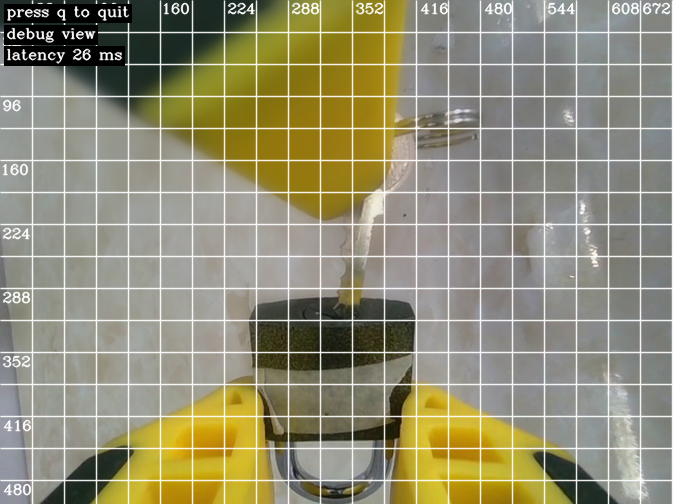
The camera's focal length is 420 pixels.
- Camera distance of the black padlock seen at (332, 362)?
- 77 millimetres.
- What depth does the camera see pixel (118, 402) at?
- 394 millimetres.
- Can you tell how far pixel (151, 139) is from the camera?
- 349 millimetres.
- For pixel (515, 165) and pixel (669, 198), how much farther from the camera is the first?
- 31 millimetres.
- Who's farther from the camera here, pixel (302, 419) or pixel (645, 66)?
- Pixel (645, 66).
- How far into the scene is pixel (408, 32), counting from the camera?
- 219 millimetres.
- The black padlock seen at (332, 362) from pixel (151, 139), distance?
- 334 millimetres.
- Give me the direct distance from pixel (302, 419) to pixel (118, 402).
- 386 millimetres.
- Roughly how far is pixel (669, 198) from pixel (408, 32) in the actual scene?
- 145 millimetres.
